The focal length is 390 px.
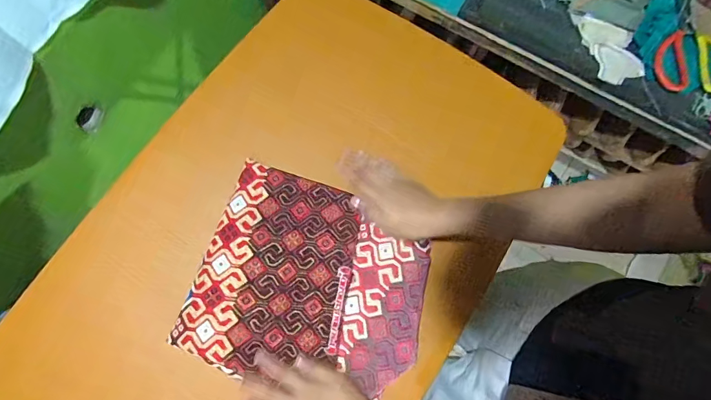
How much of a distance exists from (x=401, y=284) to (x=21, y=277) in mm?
925

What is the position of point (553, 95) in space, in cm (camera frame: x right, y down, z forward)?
(41.3, -21.8, 84.6)

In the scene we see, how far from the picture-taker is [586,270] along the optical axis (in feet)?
1.589

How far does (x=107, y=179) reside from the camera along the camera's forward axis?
0.919 m

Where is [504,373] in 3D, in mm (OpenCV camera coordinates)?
(152, 179, 404)

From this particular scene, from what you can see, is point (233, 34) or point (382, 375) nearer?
point (382, 375)

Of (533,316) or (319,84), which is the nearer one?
(533,316)

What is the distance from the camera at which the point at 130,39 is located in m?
0.868

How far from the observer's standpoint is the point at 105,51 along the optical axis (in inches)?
33.17

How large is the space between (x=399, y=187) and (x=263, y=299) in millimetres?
214

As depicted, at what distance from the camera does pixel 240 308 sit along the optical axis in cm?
45.3

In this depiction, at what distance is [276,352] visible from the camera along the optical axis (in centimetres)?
44.8

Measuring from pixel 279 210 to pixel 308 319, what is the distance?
138 millimetres

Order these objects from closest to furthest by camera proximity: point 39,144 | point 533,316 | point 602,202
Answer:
point 602,202 < point 533,316 < point 39,144

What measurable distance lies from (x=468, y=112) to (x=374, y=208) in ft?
1.486

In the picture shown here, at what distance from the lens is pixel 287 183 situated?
0.502m

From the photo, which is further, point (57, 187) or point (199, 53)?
point (199, 53)

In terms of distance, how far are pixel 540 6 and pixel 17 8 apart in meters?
0.858

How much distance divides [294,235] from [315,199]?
0.054 meters

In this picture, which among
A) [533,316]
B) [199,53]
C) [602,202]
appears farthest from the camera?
[199,53]

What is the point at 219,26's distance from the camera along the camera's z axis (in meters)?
0.969

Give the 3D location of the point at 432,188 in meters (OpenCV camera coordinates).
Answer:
(0.185, -0.027, 0.949)

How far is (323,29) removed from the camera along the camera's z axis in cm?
70.9
